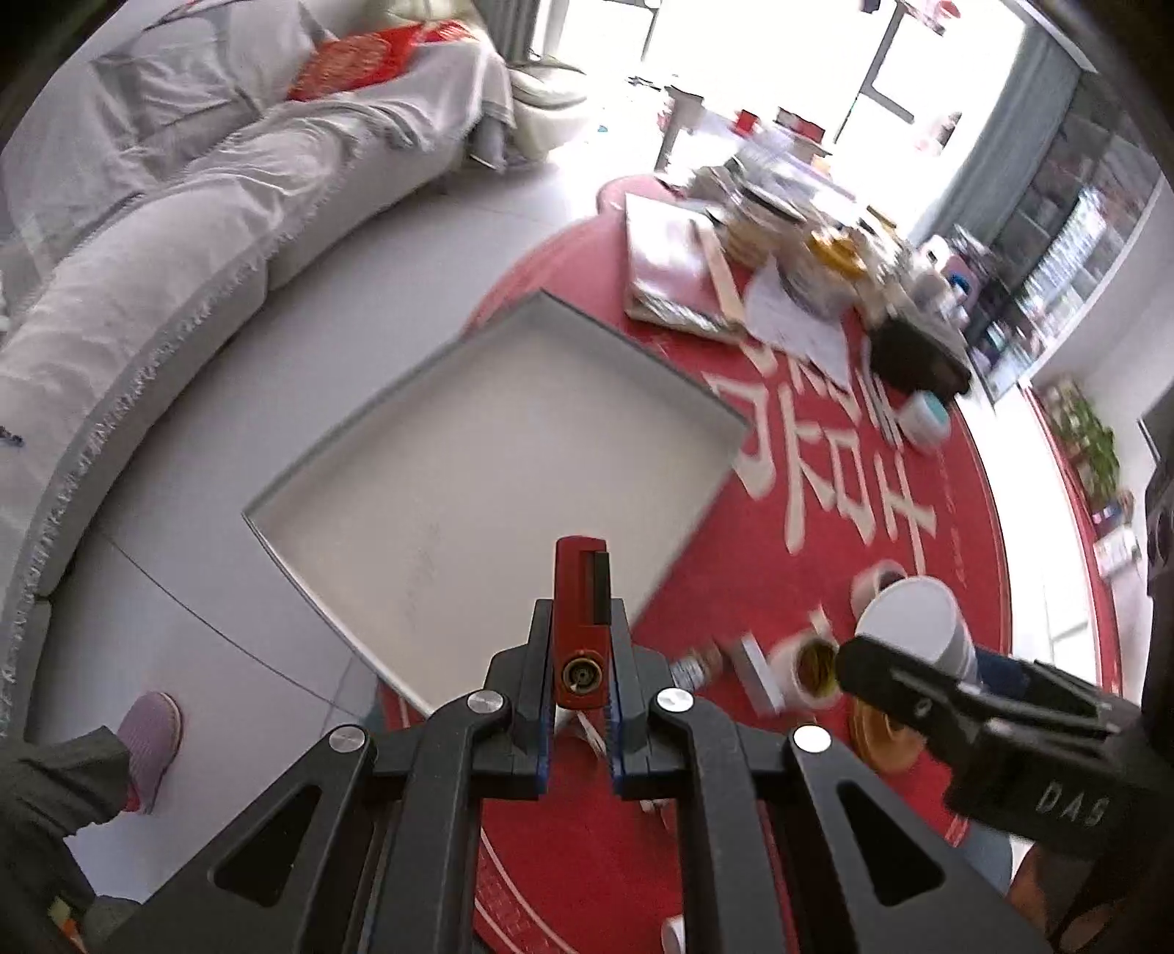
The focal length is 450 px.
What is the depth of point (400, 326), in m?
0.96
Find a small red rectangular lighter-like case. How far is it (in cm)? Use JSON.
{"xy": [582, 610], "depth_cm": 8.0}
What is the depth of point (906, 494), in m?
0.38
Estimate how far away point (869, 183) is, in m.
2.04
